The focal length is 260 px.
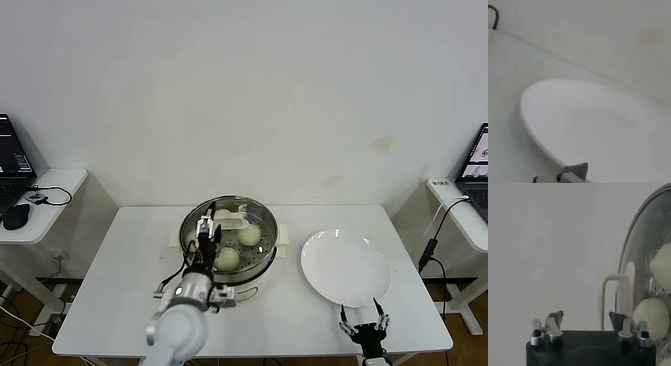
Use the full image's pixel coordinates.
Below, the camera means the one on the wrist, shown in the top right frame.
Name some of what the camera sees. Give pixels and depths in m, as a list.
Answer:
- bare white plate [612,124]: 0.428 m

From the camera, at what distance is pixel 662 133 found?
1.503 ft

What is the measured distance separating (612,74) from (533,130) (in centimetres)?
43.0

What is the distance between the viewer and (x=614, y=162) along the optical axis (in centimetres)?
32.0

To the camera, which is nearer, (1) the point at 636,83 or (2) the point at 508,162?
(2) the point at 508,162

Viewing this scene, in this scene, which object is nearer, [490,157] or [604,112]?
[490,157]

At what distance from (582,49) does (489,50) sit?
22.5cm

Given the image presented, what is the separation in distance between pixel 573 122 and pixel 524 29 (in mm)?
387

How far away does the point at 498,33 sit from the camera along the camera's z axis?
689 millimetres

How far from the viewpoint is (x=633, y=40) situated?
25.73 inches

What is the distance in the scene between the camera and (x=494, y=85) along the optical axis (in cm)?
42.2

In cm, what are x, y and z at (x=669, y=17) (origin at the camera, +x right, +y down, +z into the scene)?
(22.3, -18.3, 62.5)

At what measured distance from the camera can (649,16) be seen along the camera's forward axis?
2.072ft

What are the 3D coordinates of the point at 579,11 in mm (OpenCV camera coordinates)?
(3, -194, 658)

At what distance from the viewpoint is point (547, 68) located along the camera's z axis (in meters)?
0.582

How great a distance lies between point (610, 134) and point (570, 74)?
0.241 meters

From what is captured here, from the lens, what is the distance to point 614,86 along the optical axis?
2.110ft
